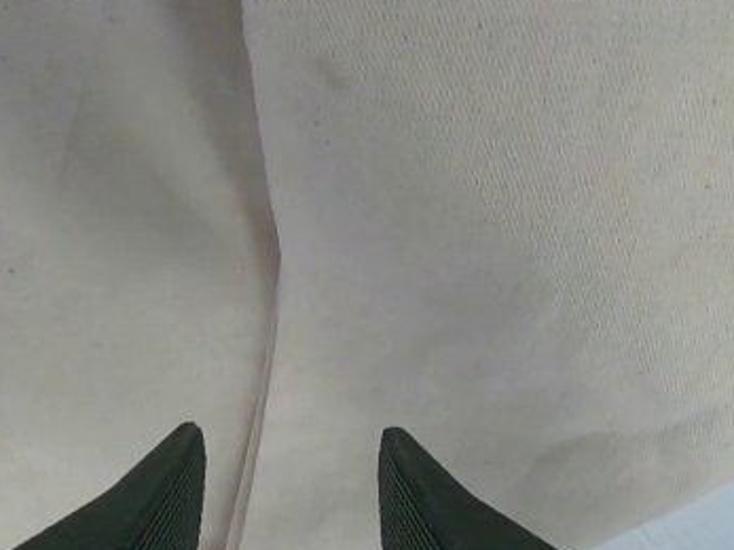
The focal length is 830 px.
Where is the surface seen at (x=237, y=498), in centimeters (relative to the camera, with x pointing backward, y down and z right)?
(-23.2, 6.4, -3.7)

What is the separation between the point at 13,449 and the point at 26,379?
25 millimetres

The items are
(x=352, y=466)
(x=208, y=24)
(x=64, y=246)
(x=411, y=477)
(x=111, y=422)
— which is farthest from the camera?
(x=352, y=466)

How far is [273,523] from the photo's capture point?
24.0 centimetres

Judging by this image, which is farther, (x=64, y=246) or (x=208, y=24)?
(x=64, y=246)

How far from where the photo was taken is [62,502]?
0.731ft

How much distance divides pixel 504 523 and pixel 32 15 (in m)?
0.124

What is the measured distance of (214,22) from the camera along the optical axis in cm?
15.9

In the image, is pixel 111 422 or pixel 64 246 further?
pixel 111 422

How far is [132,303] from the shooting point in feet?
0.625

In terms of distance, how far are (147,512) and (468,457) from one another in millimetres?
147

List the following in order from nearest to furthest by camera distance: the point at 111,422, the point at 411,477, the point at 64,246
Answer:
the point at 411,477 < the point at 64,246 < the point at 111,422

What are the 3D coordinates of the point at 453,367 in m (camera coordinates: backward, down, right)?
(-0.212, 0.024, 0.022)

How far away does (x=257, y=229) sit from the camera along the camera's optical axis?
18.5 cm

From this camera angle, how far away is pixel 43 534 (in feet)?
0.294

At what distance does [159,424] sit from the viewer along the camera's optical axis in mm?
212

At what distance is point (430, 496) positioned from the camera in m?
0.106

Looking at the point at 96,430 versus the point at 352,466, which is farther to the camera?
the point at 352,466

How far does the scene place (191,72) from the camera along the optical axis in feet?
0.536

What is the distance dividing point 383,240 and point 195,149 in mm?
44

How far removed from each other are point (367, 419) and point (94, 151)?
101 mm

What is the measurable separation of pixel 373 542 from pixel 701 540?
111 mm

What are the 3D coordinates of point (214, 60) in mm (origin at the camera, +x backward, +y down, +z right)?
(-163, -42, -30)
